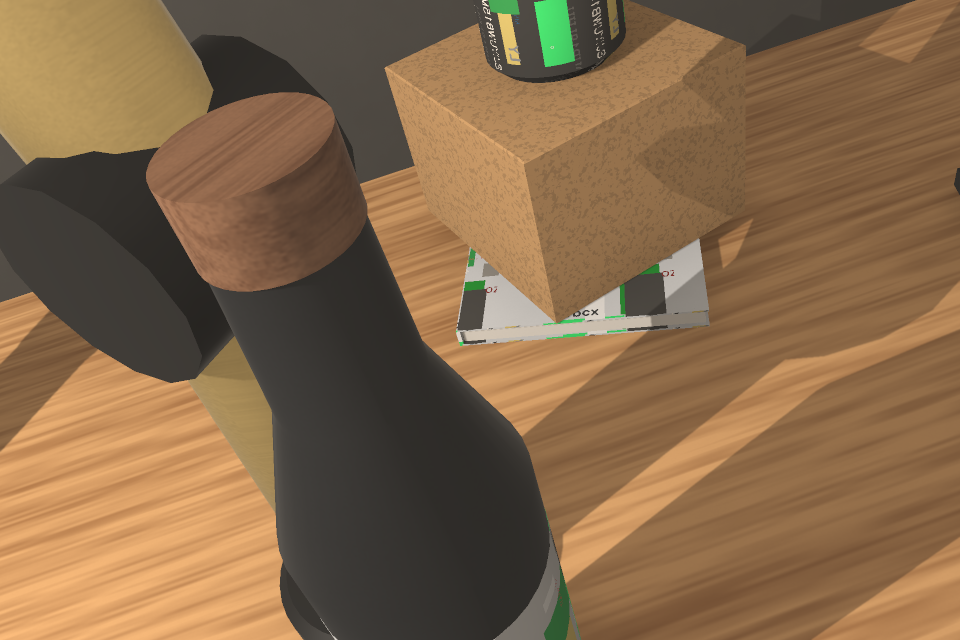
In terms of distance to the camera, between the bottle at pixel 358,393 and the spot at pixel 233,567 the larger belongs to the spot at pixel 233,567.
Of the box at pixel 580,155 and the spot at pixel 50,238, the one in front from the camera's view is the spot at pixel 50,238.
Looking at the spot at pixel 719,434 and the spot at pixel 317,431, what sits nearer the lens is the spot at pixel 317,431.
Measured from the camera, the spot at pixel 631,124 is 36.2 cm away.
